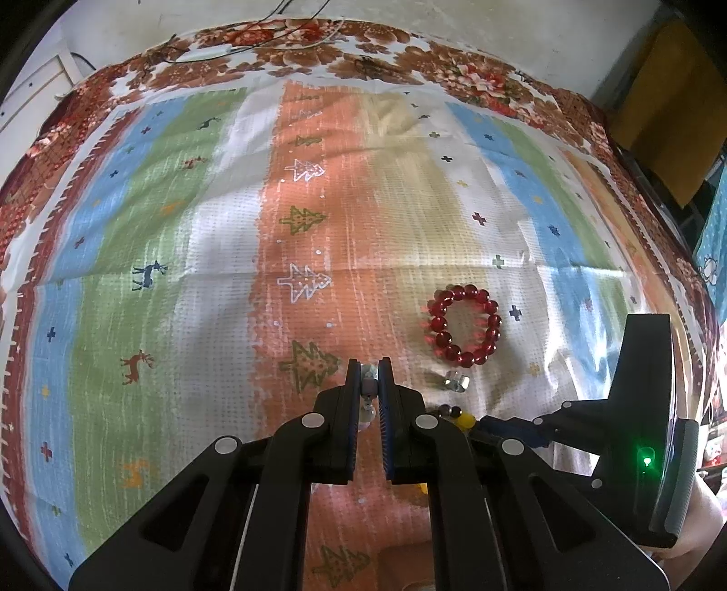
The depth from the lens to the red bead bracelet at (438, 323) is 0.220 meters.
